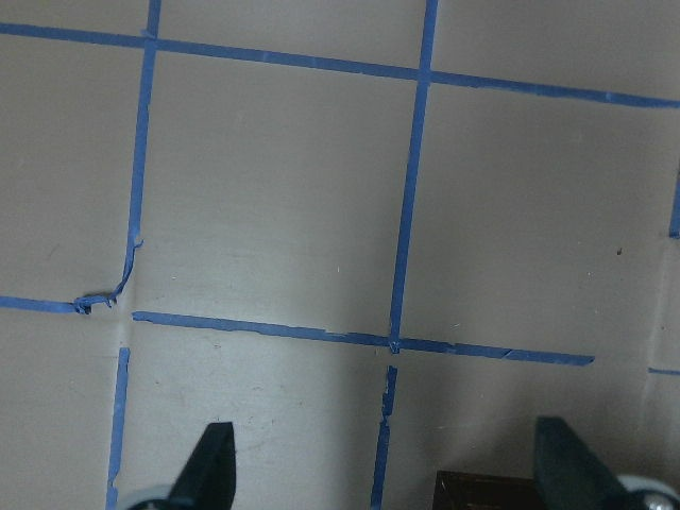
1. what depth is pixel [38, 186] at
Roughly 43.4 cm.
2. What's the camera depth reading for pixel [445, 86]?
43.6 cm.
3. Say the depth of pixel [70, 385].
The camera is 44.3 cm from pixel [70, 385].
